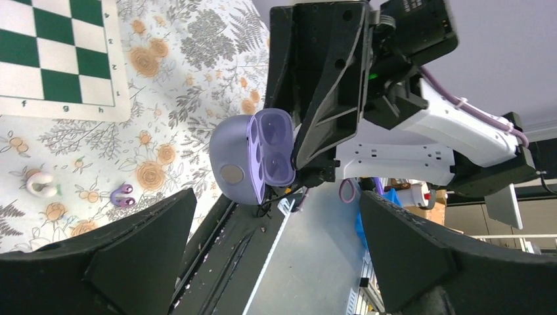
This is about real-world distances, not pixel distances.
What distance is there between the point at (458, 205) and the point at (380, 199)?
~4892 millimetres
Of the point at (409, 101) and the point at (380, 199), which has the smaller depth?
That would be the point at (380, 199).
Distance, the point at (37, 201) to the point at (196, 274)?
Around 221 millimetres, point to point.
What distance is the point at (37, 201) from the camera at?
Maybe 292 millimetres.
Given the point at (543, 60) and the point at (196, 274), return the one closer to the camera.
The nearer one is the point at (196, 274).
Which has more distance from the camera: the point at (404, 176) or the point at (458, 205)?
The point at (458, 205), by depth.
